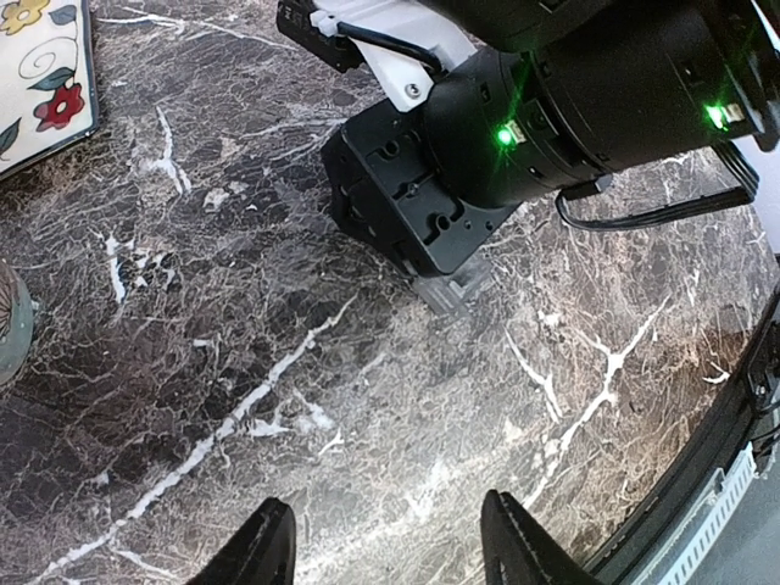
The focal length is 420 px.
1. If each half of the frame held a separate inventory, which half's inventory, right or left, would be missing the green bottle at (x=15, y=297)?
right
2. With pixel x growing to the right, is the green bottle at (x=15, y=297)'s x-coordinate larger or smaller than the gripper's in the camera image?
smaller
